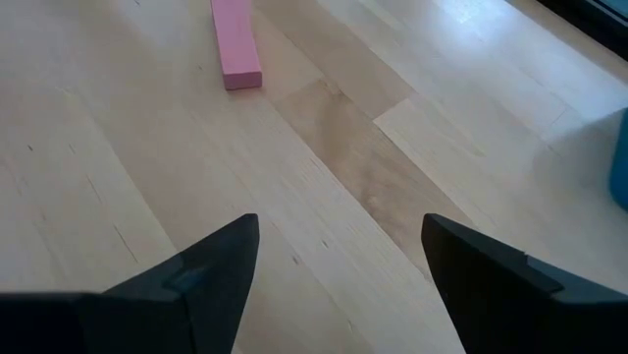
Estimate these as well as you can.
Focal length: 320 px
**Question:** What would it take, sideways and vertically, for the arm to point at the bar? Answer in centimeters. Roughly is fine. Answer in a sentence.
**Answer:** The sideways and vertical offset from the gripper's axis to the bar is 6 cm left and 6 cm up.

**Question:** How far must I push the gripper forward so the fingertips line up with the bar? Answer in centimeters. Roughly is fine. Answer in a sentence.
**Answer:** The forward offset of the bar from the gripper's fingertips along the gripper's axis is 13 cm.

